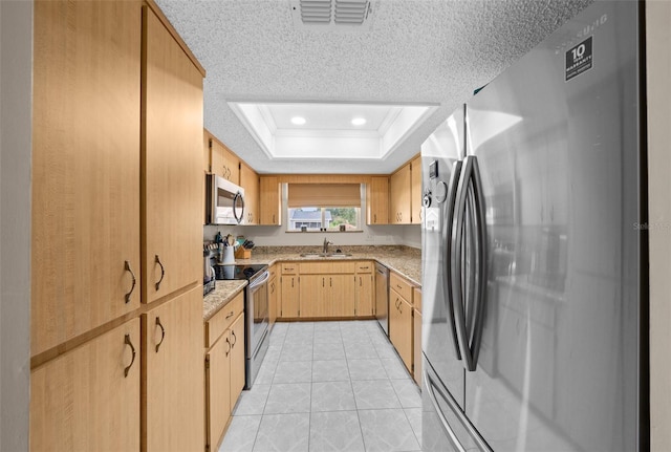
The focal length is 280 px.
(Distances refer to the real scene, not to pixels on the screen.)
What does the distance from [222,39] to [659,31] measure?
136 cm

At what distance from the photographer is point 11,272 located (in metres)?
0.42

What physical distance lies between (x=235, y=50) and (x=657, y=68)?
1.41 metres

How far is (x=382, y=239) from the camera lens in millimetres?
4695

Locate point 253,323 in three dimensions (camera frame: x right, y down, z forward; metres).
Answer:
(-0.70, 0.82, 2.35)

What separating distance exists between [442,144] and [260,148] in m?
2.10

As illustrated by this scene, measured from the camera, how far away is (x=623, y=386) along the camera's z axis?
54 cm

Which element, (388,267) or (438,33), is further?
(388,267)

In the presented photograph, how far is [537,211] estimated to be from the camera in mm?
703

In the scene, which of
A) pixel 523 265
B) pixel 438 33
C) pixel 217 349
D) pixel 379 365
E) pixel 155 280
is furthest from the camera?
pixel 379 365

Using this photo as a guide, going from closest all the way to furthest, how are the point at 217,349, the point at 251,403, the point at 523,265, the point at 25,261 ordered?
the point at 25,261 → the point at 523,265 → the point at 217,349 → the point at 251,403

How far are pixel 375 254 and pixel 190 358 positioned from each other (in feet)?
11.2

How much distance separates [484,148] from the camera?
35.3 inches

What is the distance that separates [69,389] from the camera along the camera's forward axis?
625 millimetres

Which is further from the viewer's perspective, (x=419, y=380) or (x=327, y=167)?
(x=327, y=167)

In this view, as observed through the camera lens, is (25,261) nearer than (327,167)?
Yes

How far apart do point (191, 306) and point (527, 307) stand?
4.15ft

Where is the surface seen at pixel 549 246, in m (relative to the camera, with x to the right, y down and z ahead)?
(0.52, 0.05, 0.67)

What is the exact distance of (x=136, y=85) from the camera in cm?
86

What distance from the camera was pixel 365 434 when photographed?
1.80 meters

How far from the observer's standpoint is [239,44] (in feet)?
4.09

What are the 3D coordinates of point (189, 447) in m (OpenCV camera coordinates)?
(-0.64, 0.97, 1.22)

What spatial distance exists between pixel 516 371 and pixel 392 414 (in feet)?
5.04
